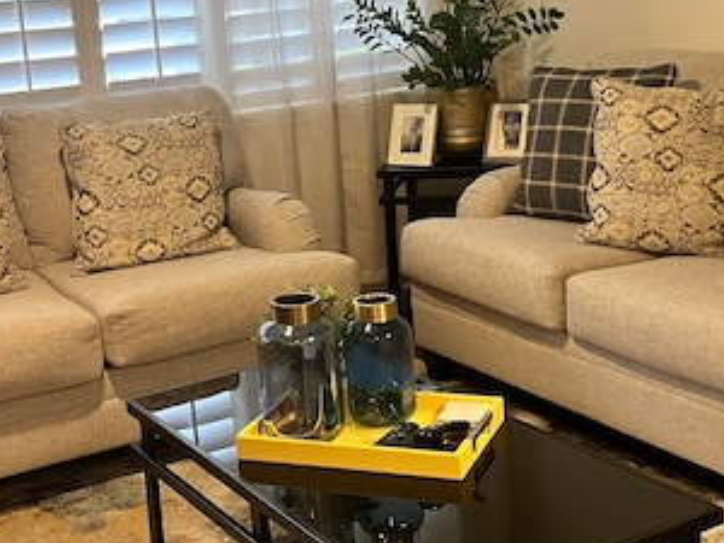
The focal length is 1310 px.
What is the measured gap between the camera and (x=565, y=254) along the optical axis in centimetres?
349

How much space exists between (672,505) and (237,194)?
7.11 feet

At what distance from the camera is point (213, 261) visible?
3693 millimetres

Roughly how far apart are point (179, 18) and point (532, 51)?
1.34m

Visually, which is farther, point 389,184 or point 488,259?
point 389,184

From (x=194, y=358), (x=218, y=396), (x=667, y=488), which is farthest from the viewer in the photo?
(x=194, y=358)

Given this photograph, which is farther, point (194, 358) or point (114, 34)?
point (114, 34)

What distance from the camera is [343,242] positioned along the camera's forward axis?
4749 mm

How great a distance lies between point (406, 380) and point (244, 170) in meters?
1.87

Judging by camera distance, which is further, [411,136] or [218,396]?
[411,136]

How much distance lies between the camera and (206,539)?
3.10 m

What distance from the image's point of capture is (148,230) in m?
3.77

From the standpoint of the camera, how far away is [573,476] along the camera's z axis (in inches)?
90.1

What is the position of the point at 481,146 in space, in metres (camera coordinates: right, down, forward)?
(0.41, -0.43, 4.45)

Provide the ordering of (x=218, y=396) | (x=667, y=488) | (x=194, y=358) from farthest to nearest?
(x=194, y=358)
(x=218, y=396)
(x=667, y=488)

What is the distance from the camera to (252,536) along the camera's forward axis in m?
2.38

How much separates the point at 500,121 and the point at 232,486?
225 cm

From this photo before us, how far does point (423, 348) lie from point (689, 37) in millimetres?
1309

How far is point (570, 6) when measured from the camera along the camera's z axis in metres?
4.61

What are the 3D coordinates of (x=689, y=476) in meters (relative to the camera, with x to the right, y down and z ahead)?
(0.80, 0.50, 3.27)

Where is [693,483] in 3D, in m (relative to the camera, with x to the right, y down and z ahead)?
(0.80, 0.51, 3.24)

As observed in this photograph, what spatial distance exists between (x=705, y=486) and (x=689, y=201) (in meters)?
0.73

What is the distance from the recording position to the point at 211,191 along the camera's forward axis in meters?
3.88
